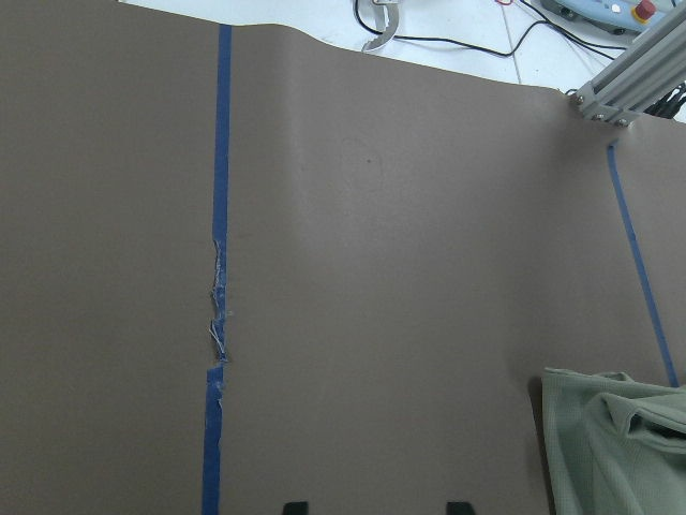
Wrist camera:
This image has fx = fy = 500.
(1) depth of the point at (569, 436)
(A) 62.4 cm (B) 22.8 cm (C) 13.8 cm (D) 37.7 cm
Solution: (D)
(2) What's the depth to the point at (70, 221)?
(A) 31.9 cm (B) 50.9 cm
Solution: (A)
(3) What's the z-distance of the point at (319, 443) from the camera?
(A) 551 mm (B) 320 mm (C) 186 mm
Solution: (B)
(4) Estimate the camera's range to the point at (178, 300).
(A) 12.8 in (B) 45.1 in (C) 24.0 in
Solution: (A)
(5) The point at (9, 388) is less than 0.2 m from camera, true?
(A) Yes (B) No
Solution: (B)
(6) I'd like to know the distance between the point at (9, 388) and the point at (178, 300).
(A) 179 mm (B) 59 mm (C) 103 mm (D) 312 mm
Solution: (C)
